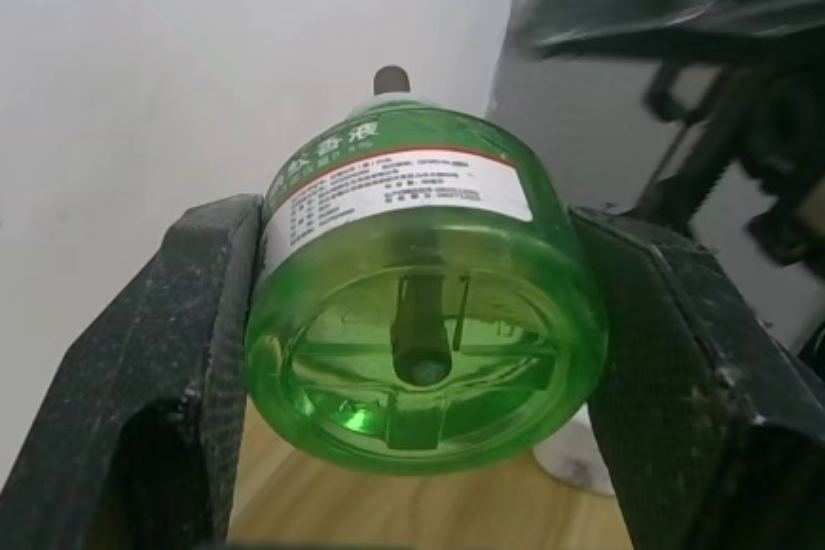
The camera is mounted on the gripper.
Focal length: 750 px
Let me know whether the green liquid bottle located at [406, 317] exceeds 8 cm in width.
No
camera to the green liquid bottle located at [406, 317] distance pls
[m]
About 0.083 m
